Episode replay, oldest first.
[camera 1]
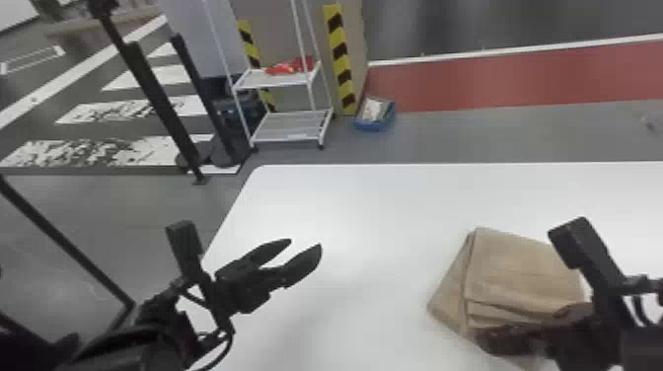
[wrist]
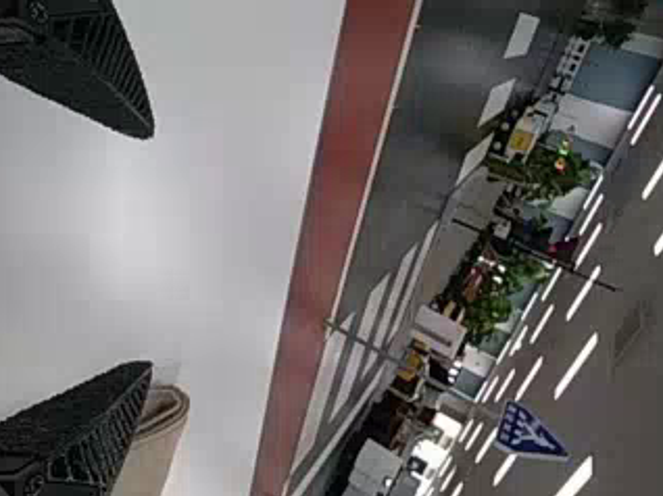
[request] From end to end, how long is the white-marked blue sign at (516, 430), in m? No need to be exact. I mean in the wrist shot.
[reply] 0.5 m.
